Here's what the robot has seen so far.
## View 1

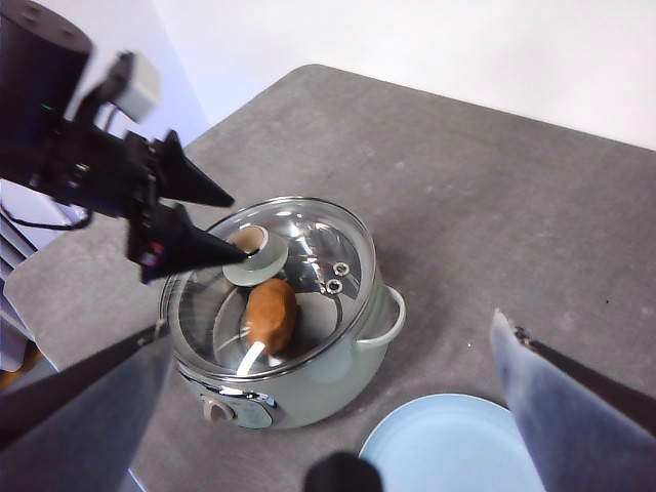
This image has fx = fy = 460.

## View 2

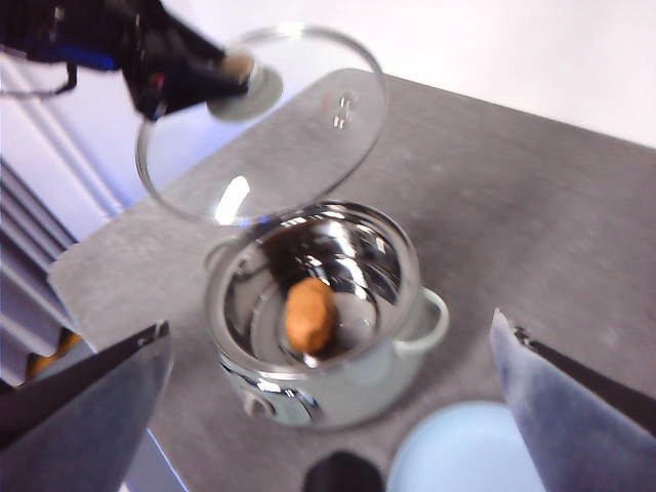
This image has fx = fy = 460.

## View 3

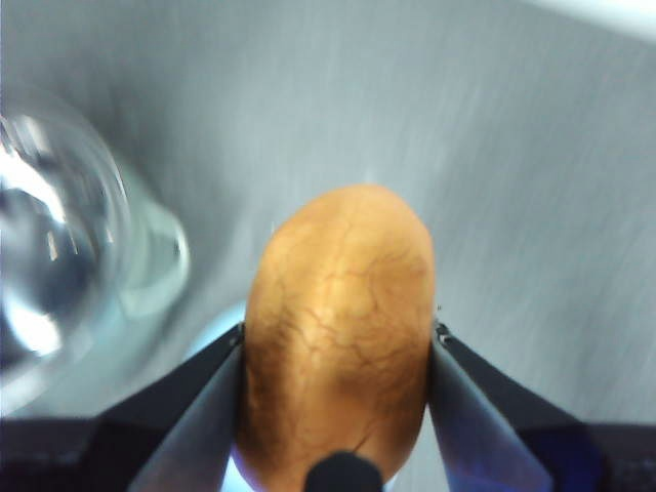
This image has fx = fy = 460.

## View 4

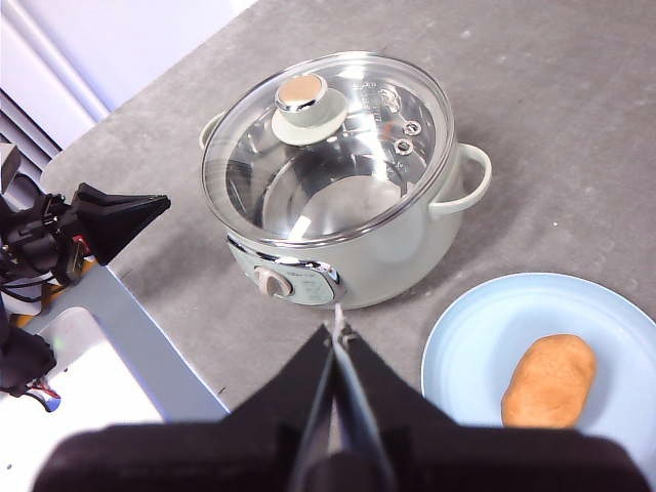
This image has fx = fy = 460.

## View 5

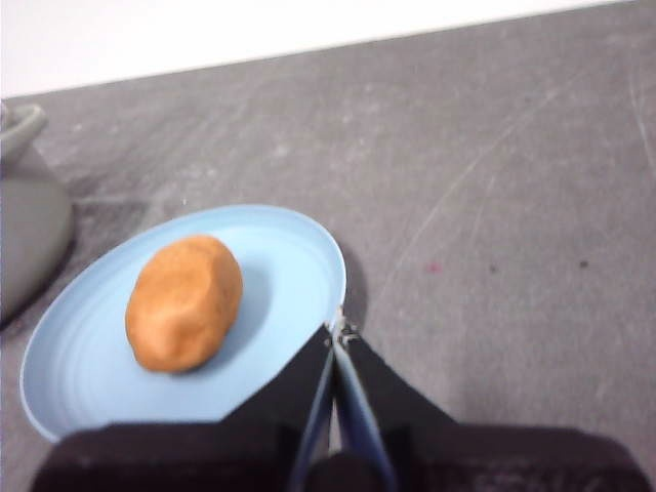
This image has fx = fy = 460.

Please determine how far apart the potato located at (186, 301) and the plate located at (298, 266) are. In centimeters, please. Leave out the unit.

9.7

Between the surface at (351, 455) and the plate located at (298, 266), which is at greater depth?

plate located at (298, 266)

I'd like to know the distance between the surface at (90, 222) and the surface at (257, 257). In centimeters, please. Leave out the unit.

20.3

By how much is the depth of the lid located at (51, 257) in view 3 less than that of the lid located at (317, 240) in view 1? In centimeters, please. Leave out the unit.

21.6

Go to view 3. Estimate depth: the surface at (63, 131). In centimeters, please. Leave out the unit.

34.2

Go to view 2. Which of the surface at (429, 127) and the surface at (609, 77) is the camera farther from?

surface at (429, 127)

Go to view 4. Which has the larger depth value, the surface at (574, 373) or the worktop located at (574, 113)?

worktop located at (574, 113)

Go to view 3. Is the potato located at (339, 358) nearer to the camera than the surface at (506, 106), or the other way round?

potato located at (339, 358)

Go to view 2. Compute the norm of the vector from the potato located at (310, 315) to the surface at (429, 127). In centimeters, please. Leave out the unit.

49.9

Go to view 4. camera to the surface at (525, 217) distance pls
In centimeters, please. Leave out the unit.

48.3

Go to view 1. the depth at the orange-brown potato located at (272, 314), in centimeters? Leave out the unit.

50.1

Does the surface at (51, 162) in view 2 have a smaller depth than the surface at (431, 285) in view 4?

No.

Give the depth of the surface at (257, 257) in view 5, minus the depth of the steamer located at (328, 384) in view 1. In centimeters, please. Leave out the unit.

-11.3

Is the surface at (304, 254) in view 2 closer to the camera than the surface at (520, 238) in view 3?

No.

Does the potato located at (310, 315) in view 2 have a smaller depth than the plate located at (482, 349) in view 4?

No.

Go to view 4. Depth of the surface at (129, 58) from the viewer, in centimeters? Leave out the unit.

131.4

